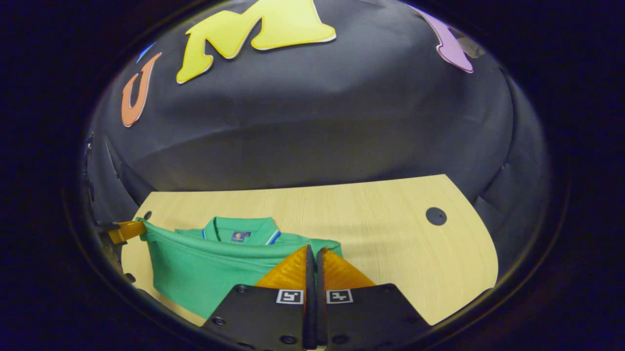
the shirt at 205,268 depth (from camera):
18 cm
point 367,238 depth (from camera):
25 cm
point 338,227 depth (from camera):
28 cm
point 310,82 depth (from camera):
21 cm
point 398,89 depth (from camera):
21 cm
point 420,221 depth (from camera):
25 cm
